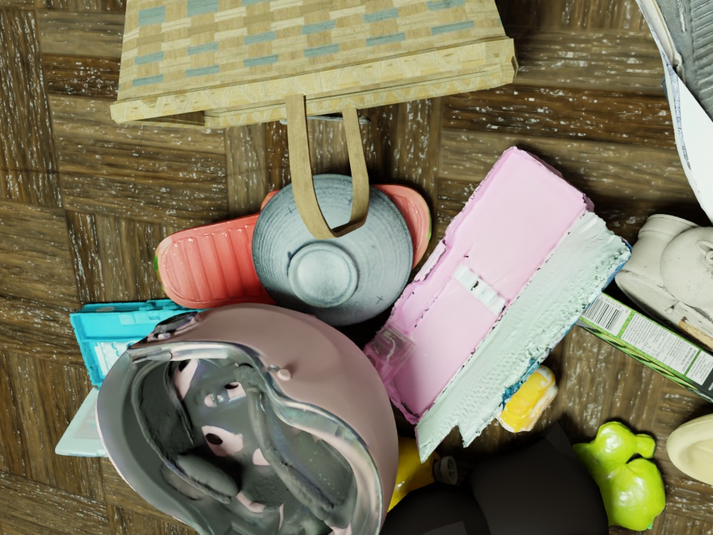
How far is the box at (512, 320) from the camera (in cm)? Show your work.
Edges: (584, 193), (403, 414)
Real size across the line of sight: about 21.9 cm
Apparent size = sqrt((584 - 403)^2 + (414 - 193)^2) = 286 px
Focal length: about 700 px
Distance from the camera = focal length * real size / apparent size = 700 * 21.9 / 286 = 53.6 cm
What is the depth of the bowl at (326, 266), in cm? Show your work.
Edges: (251, 248), (413, 248)
Real size across the line of sight: about 13.1 cm
Apparent size = 413 - 251 = 162 px
Distance from the camera = focal length * real size / apparent size = 700 * 13.1 / 162 = 56.6 cm
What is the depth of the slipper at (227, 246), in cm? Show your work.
Edges: (160, 281), (431, 220)
Real size across the line of sight: about 24.8 cm
Apparent size = sqrt((431 - 160)^2 + (281 - 220)^2) = 278 px
Distance from the camera = focal length * real size / apparent size = 700 * 24.8 / 278 = 62.4 cm
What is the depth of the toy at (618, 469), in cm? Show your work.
Edges: (602, 424), (651, 527)
Real size across the line of sight: about 9.9 cm
Apparent size = sqrt((651 - 602)^2 + (527 - 424)^2) = 114 px
Distance from the camera = focal length * real size / apparent size = 700 * 9.9 / 114 = 60.8 cm
